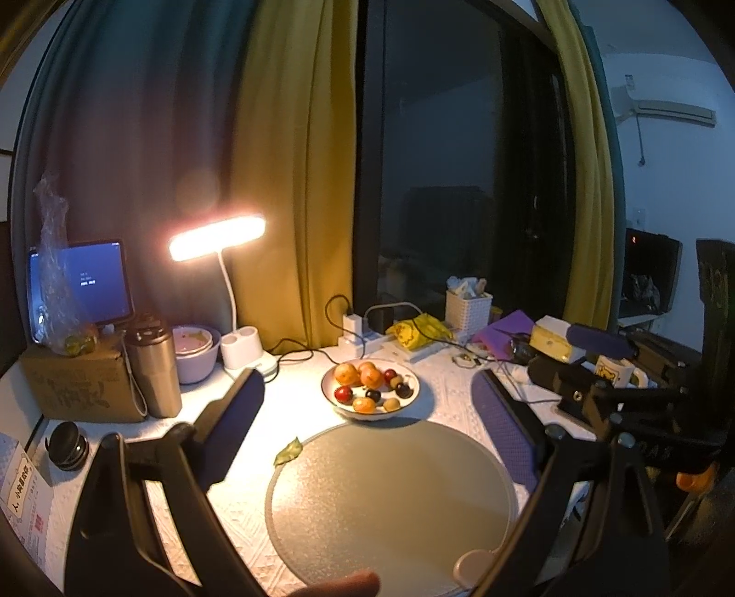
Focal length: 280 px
Prompt: What distance separates point (360,225) from the camera?
Response: 69.0 cm

Prompt: what is distance of point (390,193) to the camera
Response: 72.6 cm

Prompt: What's the range from the camera to point (203,327)?
Response: 54.0 cm

Prompt: Give the depth of point (424,527) relative to the camera.
Response: 23.7 cm

Prompt: Report the depth value at point (445,200).
Response: 84.9 cm

Prompt: Let me know whether point (315,311) is farther from the camera than 100 cm. True or false?
Response: false

